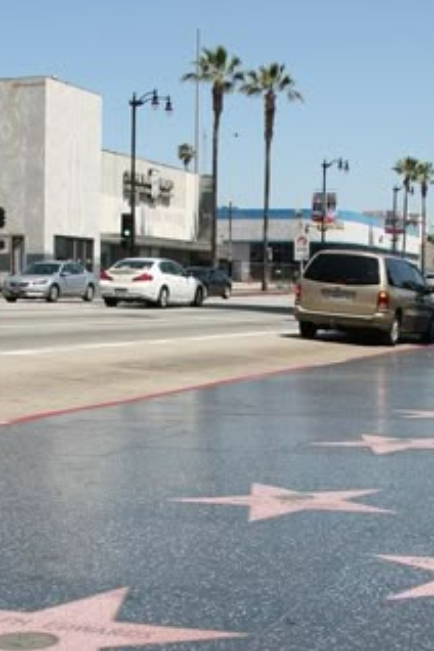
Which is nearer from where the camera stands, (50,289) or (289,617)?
(289,617)

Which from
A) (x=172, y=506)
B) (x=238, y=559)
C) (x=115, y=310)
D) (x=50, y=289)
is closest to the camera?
(x=238, y=559)

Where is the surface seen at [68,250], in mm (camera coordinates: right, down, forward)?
(-8584, -4263, 78063)

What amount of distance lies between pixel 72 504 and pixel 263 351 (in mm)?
13494

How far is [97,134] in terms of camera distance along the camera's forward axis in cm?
8045

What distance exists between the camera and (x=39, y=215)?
75.1 m

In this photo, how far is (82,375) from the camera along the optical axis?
1454 cm

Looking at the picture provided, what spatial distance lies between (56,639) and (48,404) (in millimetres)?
7666

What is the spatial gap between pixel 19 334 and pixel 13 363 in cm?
660

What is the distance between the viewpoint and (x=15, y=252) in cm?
7634

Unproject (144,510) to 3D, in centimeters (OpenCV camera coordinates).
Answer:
(-35, 88, 625)

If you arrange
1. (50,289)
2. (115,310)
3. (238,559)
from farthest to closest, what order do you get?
1. (50,289)
2. (115,310)
3. (238,559)

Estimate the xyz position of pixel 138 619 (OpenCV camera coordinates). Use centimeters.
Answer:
(-26, 95, 422)

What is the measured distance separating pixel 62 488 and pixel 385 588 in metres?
2.66

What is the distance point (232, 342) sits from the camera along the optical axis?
71.0ft

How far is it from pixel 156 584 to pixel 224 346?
15682 mm

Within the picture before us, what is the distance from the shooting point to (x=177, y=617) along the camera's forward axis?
424cm

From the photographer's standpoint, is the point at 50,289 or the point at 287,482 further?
the point at 50,289

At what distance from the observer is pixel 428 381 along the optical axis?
48.0ft

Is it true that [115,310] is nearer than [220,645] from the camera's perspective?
No

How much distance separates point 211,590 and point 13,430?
508 centimetres

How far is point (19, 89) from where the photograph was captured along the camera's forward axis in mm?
75795

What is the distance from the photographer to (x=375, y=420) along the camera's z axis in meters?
10.5
